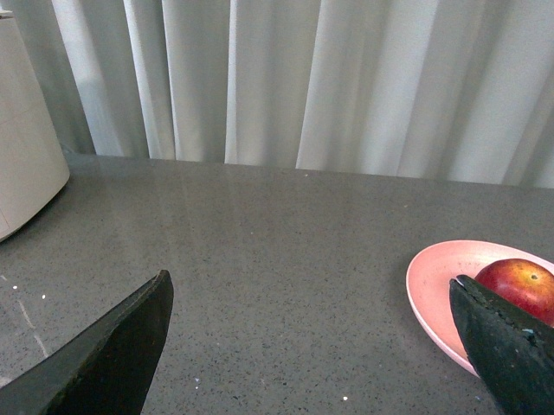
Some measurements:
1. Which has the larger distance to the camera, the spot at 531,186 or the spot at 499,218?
the spot at 531,186
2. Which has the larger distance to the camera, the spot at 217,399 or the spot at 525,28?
the spot at 525,28
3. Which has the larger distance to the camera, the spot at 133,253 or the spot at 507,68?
the spot at 507,68
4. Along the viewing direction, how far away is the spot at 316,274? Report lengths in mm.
approx. 459 millimeters
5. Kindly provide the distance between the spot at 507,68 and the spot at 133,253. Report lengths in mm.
approx. 677 millimeters
